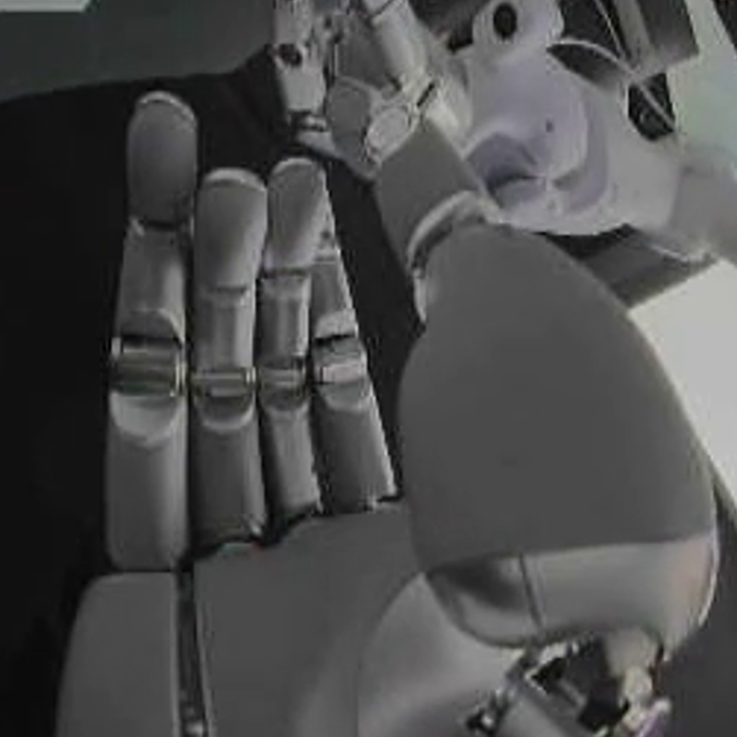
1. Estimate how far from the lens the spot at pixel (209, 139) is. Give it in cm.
Along the camera's viewing axis, the spot at pixel (209, 139) is 112.6 centimeters out.
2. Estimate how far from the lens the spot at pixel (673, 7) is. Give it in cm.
Along the camera's viewing axis, the spot at pixel (673, 7) is 66.2 centimeters out.
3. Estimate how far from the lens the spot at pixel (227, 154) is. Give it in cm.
Along the camera's viewing axis, the spot at pixel (227, 154) is 121.2 centimeters out.
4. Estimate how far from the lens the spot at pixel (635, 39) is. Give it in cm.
Along the camera's viewing axis, the spot at pixel (635, 39) is 69.1 centimeters out.
